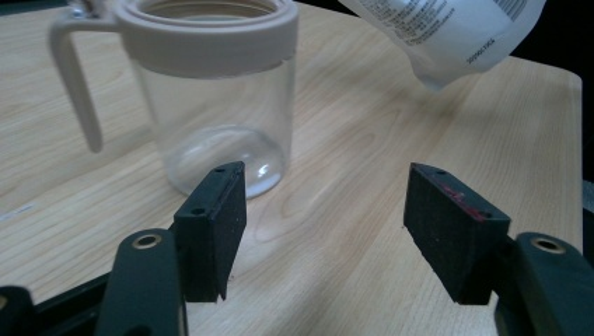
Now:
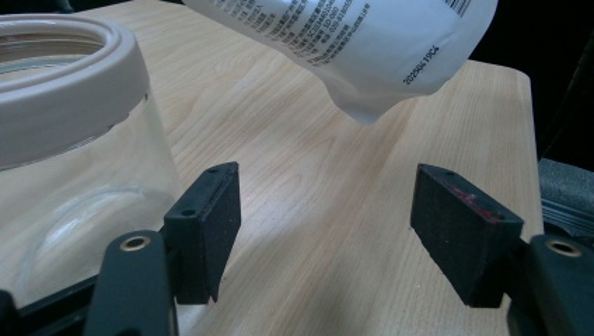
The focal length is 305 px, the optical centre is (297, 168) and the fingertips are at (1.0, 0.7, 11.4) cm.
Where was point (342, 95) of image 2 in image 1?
[421, 69]
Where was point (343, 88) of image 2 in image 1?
[424, 63]
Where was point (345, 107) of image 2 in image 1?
[421, 77]
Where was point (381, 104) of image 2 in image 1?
[448, 77]
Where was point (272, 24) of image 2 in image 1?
[392, 15]
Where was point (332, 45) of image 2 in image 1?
[426, 32]
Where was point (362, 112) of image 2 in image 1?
[433, 82]
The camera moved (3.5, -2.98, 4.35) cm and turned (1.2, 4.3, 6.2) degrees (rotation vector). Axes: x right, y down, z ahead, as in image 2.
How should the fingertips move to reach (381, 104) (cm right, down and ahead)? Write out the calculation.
Same point in image 1: (448, 77)
Lens distortion: small
Without the rotation = (448, 77) rotated by (-1.2, -4.3, -6.2) degrees = (410, 73)
Shift in y = 73 − 104 = -31 px
Pixels from centre = 73 − 168 = -95 px
Depth = (focal length × move down − pixels from centre × move ahead) ÷ shift = (305 × (-2.98) − (-95) × 4.35) ÷ (-31) = (-908.9 − (-413.25)) ÷ (-31) = -495.65 ÷ (-31) = 16.0 cm
Right of the camera = (x − centre x) × depth ÷ focal length = (381 − 297) × 16.0 ÷ 305 = 4.4 cm
Down from the camera = (y − centre y) × depth ÷ focal length = (104 − 168) × 16.0 ÷ 305 = -3.4 cm
From the fingertips = (right, down, depth) − fingertips = (4.4, -3.4, 16.0) − (1.0, 0.7, 11.4) = (3.4, -4.1, 4.6) cm
Between the fingers? no
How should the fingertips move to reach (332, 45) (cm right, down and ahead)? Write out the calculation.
Same point in image 1: (426, 32)
Lens distortion: small
Without the rotation = (426, 32) rotated by (-1.2, -4.3, -6.2) degrees = (384, 32)
Shift in x = 384 − 332 = 52 px
Pixels from centre = 384 − 297 = 87 px
Depth = (focal length × move right − pixels from centre × move ahead) ÷ shift = (305 × 3.5 − 87 × 4.35) ÷ 52 = (1067.5 − 378.45) ÷ 52 = 689.05 ÷ 52 = 13.3 cm
Right of the camera = (x − centre x) × depth ÷ focal length = (332 − 297) × 13.3 ÷ 305 = 1.5 cm
Down from the camera = (y − centre y) × depth ÷ focal length = (45 − 168) × 13.3 ÷ 305 = -5.4 cm
From the fingertips = (right, down, depth) − fingertips = (1.5, -5.4, 13.3) − (1.0, 0.7, 11.4) = (0.5, -6.1, 1.9) cm
Between the fingers? no
